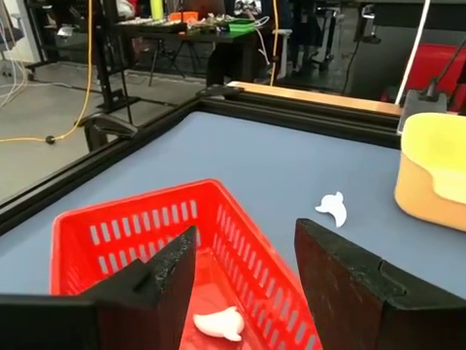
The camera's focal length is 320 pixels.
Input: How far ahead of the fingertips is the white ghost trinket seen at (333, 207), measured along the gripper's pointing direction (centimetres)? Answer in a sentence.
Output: The white ghost trinket seen at (333, 207) lies ahead of the gripper tips, along the gripper axis, by 16.0 centimetres.
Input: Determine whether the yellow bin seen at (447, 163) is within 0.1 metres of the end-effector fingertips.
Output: no
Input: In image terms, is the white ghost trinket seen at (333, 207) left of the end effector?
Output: no
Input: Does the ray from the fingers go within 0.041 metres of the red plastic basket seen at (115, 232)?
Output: no
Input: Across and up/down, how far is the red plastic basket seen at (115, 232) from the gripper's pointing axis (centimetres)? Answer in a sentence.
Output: To center the red plastic basket seen at (115, 232) on the tool axis, the gripper moves 7.5 centimetres left and 5.3 centimetres down.
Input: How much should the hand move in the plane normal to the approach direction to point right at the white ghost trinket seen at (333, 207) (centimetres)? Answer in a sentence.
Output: In the gripper's frame, pointing the fingers straight at the white ghost trinket seen at (333, 207) calls for a shift of 10.1 centimetres right and 6.6 centimetres down.
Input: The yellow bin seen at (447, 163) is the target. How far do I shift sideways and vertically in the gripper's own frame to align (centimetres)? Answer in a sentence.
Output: The in-plane displacement from the gripper axis to the yellow bin seen at (447, 163) amounts to 23.0 centimetres right and 3.9 centimetres down.
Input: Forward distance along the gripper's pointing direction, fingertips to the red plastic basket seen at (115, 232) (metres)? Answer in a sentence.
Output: In the pointing direction, the distance still to close between the jaws and the red plastic basket seen at (115, 232) is 0.092 metres.
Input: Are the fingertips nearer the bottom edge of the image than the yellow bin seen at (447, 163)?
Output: Yes.
